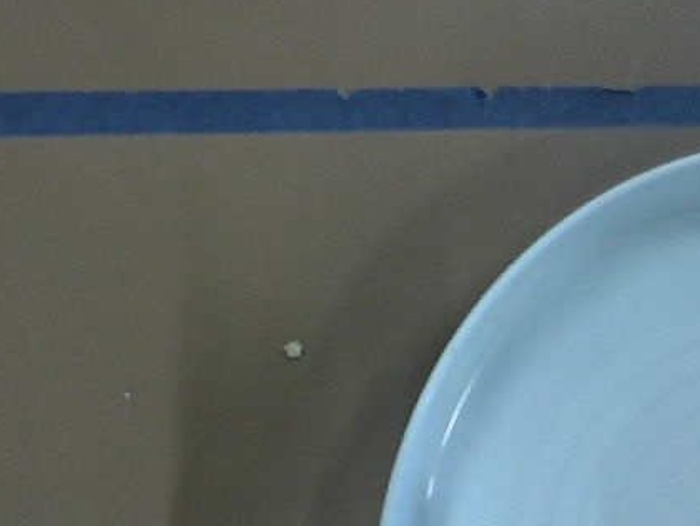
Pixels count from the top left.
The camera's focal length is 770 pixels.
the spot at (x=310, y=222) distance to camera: 16.5 centimeters
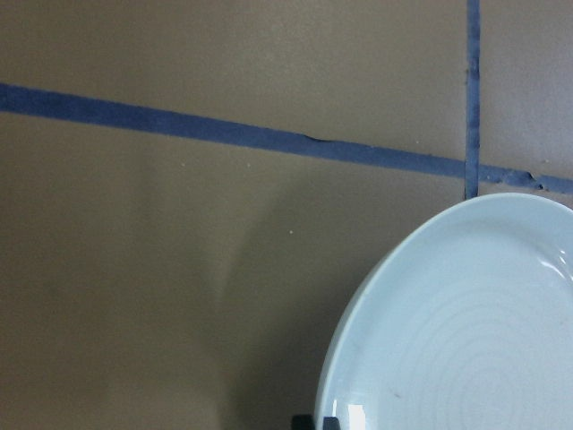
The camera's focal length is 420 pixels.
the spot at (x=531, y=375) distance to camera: 20.6 centimeters
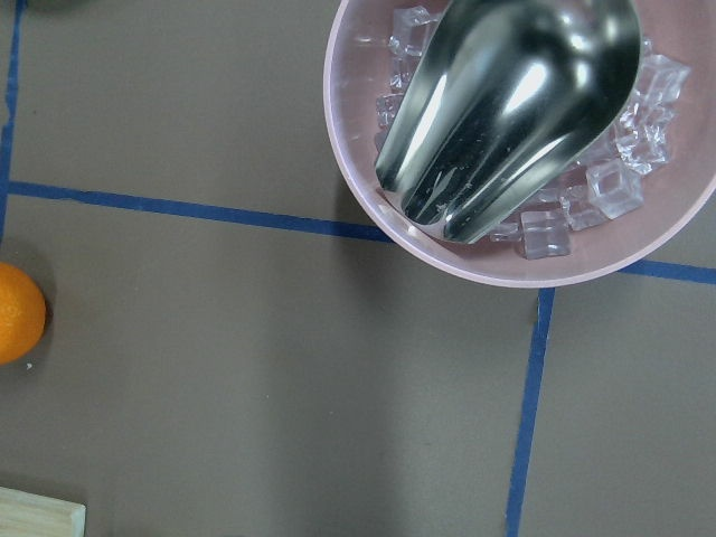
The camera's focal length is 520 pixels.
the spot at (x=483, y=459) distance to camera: 35.5 centimeters
